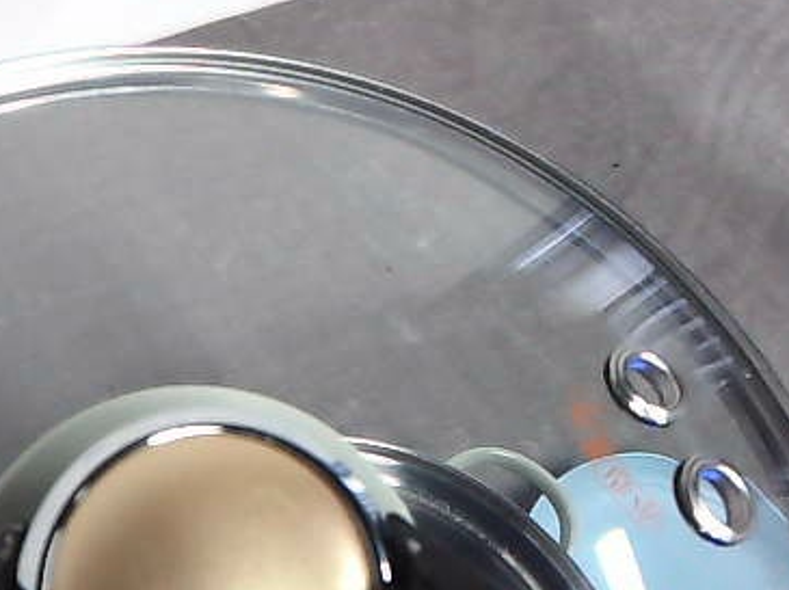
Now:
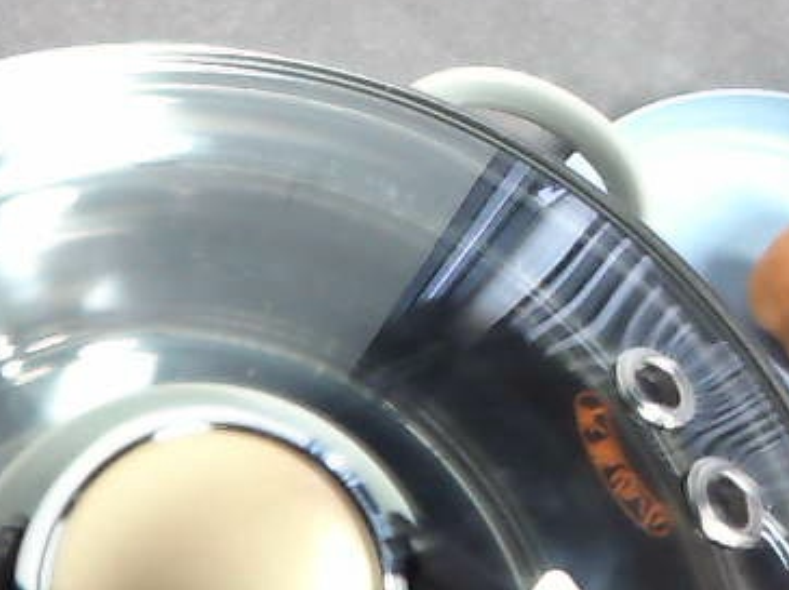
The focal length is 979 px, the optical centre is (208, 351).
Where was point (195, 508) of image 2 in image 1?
moved
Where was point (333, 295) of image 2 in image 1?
hidden
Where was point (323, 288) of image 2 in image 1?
hidden
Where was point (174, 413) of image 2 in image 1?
moved
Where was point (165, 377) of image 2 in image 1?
hidden
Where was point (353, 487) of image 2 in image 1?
moved
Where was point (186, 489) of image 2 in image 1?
moved
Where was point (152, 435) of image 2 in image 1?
moved
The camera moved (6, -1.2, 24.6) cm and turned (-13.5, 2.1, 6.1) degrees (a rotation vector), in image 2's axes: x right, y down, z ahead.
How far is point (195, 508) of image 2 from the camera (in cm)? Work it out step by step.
Same point in image 1: it moved, so can't triangulate
Depth: about 10.9 cm
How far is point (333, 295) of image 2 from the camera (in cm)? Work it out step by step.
Same point in image 1: hidden, so can't triangulate
Depth: about 20.2 cm
